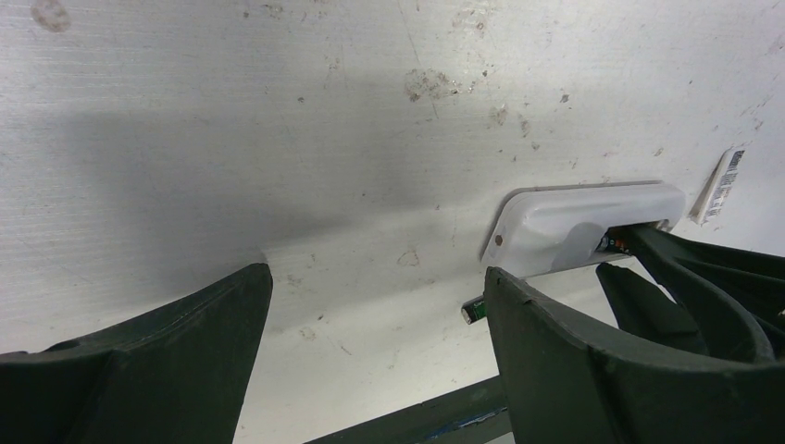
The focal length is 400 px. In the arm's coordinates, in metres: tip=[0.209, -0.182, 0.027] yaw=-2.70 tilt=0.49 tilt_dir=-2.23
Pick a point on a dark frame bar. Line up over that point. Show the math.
Dark frame bar: at (435, 412)
Where the gripper would land: (356, 239)
Offset right in the image ≈ 0.055 m
Offset up in the image ≈ -0.196 m
Image right, in the arm's axes = (cos(yaw), sin(yaw)) = (cos(-2.70), sin(-2.70)) = (-0.904, -0.427)
Image up, in the arm's axes = (-sin(yaw), cos(yaw)) = (0.427, -0.904)
Move = offset right · image right + offset up · image up = 0.055 · (-0.904, -0.427) + (-0.196) · (0.427, -0.904) = (-0.133, 0.154) m
Goal = tip + move = (0.209, -0.182) + (-0.133, 0.154) = (0.076, -0.028) m
Distance to move = √((-0.133)² + 0.154²) = 0.203 m
Already lined up (within 0.02 m)? 0.203 ≥ 0.02, so no
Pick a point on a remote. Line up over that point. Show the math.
Remote: at (583, 222)
Where the gripper would land: (356, 239)
Offset right in the image ≈ 0.111 m
Offset up in the image ≈ -0.014 m, ignoring height (the point only appears above the landing spot because of the viewpoint)
Image right, in the arm's axes = (cos(yaw), sin(yaw)) = (cos(-2.70), sin(-2.70)) = (-0.904, -0.427)
Image up, in the arm's axes = (-sin(yaw), cos(yaw)) = (0.427, -0.904)
Move = offset right · image right + offset up · image up = 0.111 · (-0.904, -0.427) + (-0.014) · (0.427, -0.904) = (-0.106, -0.035) m
Goal = tip + move = (0.209, -0.182) + (-0.106, -0.035) = (0.103, -0.217) m
Distance to move = √((-0.106)² + (-0.035)²) = 0.112 m
Already lined up (within 0.02 m)? 0.112 ≥ 0.02, so no
